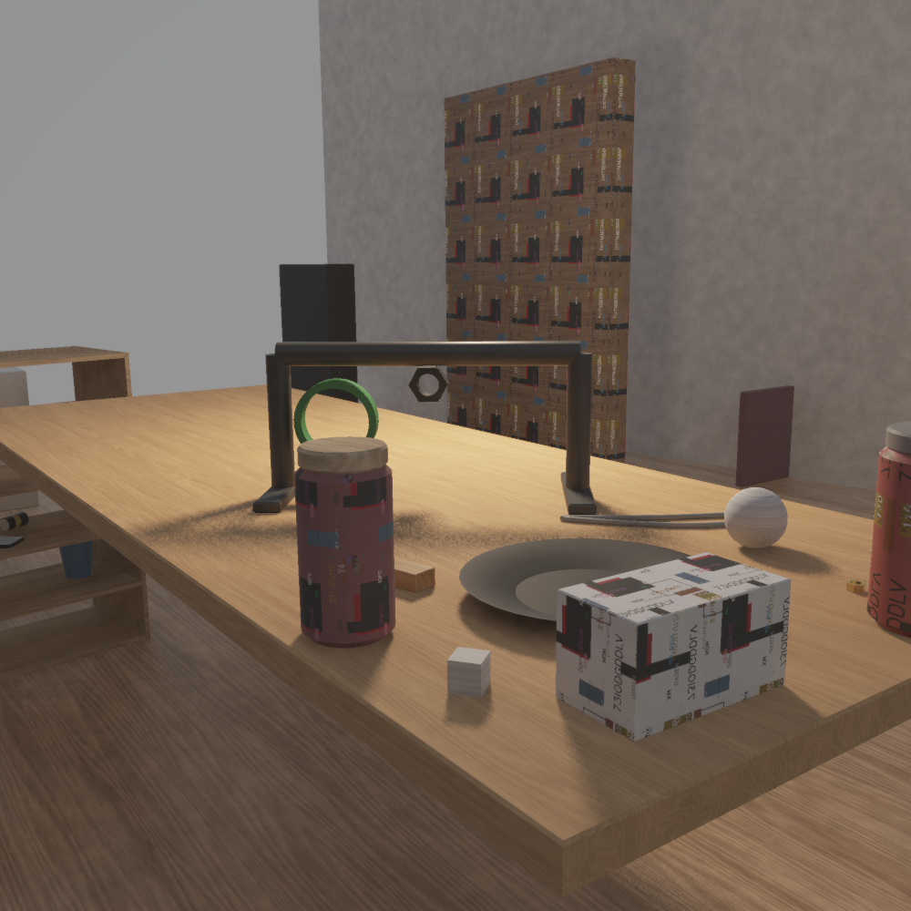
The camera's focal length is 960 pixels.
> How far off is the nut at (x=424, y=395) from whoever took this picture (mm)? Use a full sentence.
The distance from the camera to the nut at (x=424, y=395) is 1086 mm.
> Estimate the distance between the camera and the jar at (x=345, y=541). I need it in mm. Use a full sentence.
The depth at the jar at (x=345, y=541) is 655 mm.
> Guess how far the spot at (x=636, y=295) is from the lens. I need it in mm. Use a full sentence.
In this image, the depth of the spot at (x=636, y=295) is roughly 4497 mm.
